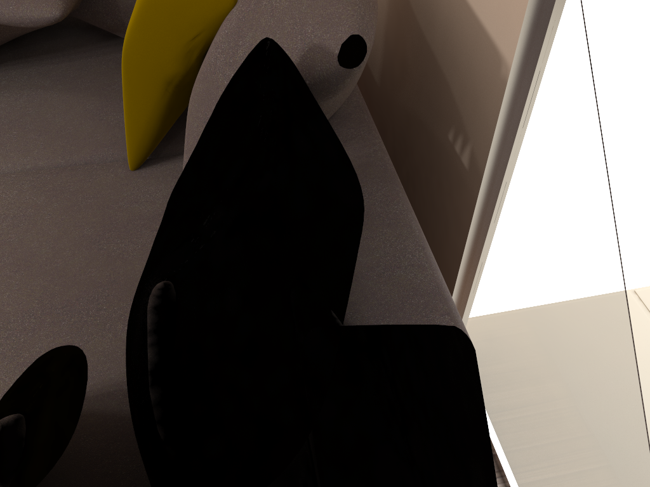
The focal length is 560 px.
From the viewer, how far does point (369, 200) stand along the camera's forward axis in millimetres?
1059

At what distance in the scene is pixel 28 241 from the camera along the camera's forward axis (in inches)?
49.0

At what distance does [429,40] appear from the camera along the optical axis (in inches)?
55.6

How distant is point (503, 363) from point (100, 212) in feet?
3.37

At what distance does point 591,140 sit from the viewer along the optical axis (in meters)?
0.89

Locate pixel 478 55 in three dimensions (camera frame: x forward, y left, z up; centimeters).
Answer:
(115, -31, 39)

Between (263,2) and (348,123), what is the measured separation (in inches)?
11.9

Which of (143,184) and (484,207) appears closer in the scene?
(484,207)

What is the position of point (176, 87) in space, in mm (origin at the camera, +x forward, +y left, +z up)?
(1350, 355, 374)

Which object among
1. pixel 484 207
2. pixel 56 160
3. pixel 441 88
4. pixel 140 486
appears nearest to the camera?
pixel 140 486

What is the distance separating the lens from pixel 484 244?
1343mm

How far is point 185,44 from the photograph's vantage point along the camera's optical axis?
126 centimetres

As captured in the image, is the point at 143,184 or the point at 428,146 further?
the point at 428,146

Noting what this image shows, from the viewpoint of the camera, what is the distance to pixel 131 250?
4.07ft

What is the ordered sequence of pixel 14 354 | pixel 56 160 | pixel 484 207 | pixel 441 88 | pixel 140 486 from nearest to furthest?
pixel 140 486, pixel 14 354, pixel 484 207, pixel 441 88, pixel 56 160

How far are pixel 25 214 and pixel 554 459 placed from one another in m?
1.29

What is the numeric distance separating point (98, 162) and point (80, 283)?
1.52 feet

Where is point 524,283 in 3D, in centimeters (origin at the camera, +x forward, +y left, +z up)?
(119, -42, -9)

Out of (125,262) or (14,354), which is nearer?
(14,354)

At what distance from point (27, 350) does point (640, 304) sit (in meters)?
1.76

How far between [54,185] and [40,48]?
68cm

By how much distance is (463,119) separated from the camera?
1.28 meters

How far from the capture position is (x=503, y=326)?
4.36 ft
